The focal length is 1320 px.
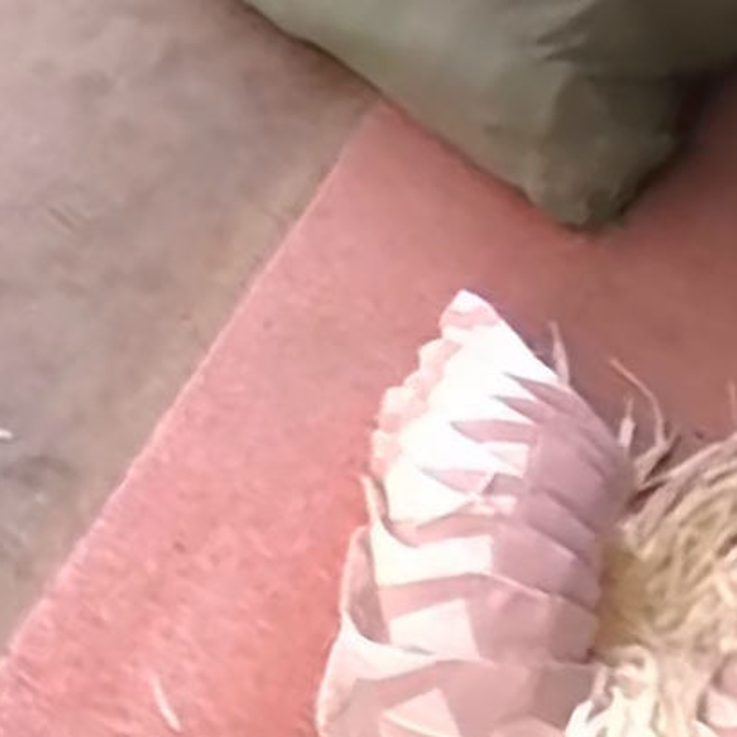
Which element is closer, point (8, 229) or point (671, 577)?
point (671, 577)

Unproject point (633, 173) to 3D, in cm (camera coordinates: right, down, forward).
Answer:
(23.6, -17.3, 116.1)

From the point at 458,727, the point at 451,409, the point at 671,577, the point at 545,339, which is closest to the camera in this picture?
the point at 458,727

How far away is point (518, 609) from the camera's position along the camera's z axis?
80.8 cm

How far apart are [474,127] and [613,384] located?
9.96 inches

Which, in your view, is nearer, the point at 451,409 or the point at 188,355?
the point at 451,409

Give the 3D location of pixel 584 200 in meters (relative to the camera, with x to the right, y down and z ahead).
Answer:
(0.194, -0.150, 1.168)

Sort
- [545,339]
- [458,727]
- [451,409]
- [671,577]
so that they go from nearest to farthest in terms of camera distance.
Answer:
[458,727] → [451,409] → [671,577] → [545,339]

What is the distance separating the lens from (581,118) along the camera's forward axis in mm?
1106

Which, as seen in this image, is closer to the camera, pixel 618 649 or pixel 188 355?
pixel 618 649

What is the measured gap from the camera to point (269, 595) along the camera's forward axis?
3.157 feet

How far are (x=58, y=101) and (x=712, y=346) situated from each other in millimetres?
649

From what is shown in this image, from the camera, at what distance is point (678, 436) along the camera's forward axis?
108.8 centimetres

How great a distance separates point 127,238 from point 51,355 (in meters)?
0.14

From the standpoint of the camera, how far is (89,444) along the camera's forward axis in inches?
40.63

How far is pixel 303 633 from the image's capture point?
3.115 ft

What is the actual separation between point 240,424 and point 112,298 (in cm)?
16.3

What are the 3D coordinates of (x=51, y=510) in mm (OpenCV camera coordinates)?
(-238, 106, 1000)

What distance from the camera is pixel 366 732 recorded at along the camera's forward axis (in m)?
0.83

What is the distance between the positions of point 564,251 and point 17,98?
0.54 metres

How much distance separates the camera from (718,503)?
1.05 metres

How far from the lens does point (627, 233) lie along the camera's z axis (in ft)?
3.93

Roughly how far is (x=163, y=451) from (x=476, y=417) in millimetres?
264
